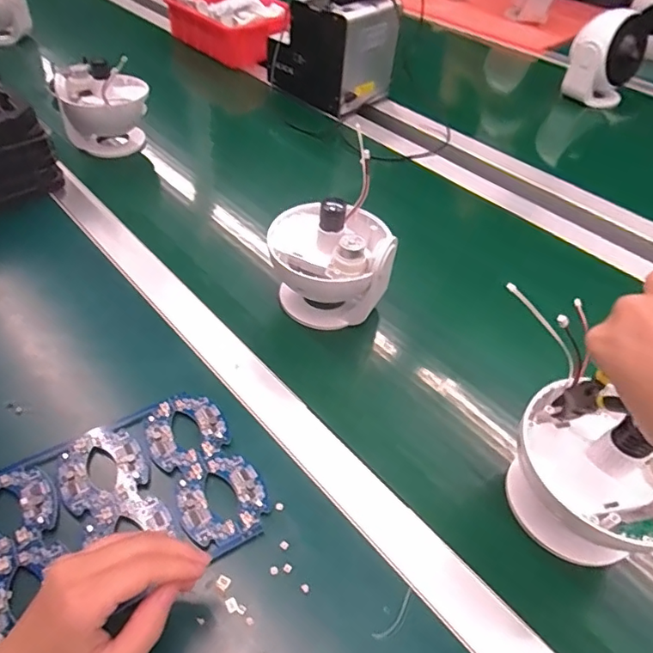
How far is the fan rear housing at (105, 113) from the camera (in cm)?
72.4
